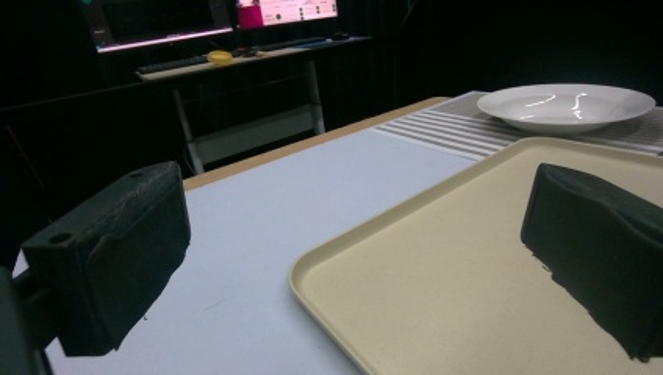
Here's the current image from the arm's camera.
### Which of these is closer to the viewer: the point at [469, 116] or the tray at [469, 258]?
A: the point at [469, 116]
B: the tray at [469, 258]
B

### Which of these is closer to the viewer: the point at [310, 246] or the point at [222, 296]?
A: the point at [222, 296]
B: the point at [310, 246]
A

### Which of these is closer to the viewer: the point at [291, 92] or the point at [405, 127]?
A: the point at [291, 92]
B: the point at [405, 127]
B

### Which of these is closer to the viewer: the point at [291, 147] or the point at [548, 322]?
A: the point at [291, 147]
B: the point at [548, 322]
B

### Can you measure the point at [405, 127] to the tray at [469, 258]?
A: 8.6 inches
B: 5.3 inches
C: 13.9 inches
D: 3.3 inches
C

